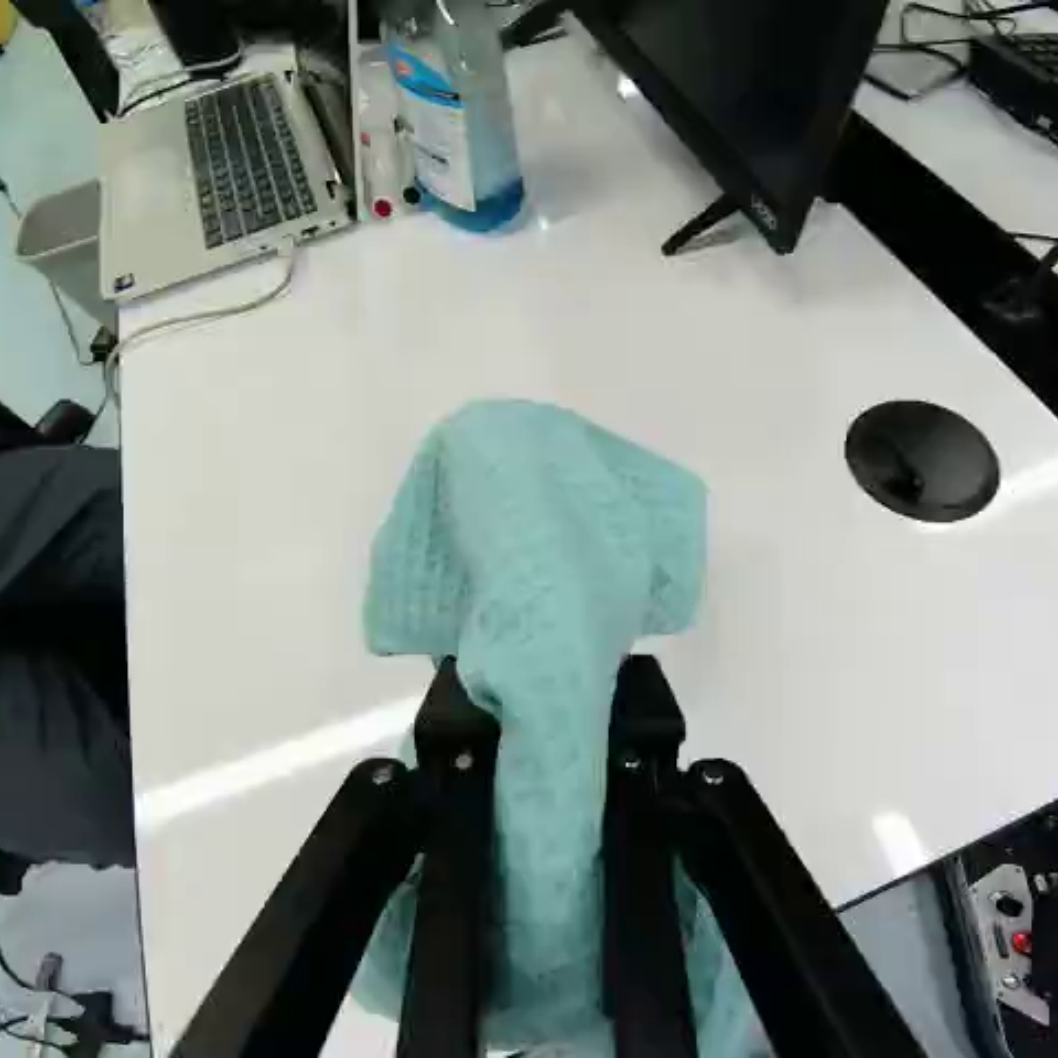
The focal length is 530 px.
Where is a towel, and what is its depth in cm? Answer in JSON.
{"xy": [534, 516], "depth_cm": 12.8}
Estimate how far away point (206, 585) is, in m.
0.33
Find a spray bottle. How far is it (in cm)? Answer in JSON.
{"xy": [455, 124], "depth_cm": 37.6}
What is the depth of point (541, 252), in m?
0.44
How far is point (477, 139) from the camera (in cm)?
39.0
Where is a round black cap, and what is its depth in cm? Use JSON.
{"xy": [922, 461], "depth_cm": 32.6}
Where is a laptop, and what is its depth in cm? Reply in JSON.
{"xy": [234, 166], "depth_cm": 50.5}
